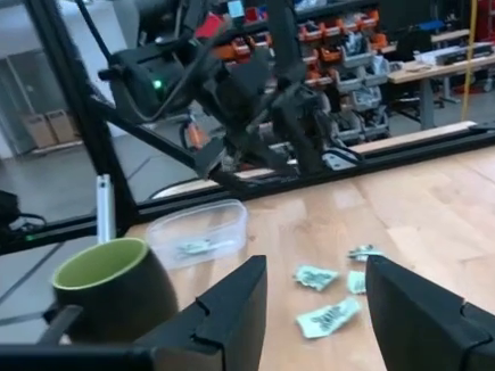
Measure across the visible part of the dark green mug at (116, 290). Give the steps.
Physical span ≈ 10.0 cm
Endpoints: (55, 290), (173, 290)
Span in pixels = 173 − 55 = 118 px
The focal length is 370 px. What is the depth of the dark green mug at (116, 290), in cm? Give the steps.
Distance = focal length × physical span ÷ span in pixels = 370 × 10.0 ÷ 118 = 31.4 cm
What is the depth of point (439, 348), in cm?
6.5
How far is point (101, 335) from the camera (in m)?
0.313
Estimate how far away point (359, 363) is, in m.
0.304
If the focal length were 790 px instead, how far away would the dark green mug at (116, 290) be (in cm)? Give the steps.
Distance = focal length × physical span ÷ span in pixels = 790 × 10.0 ÷ 118 = 66.9 cm
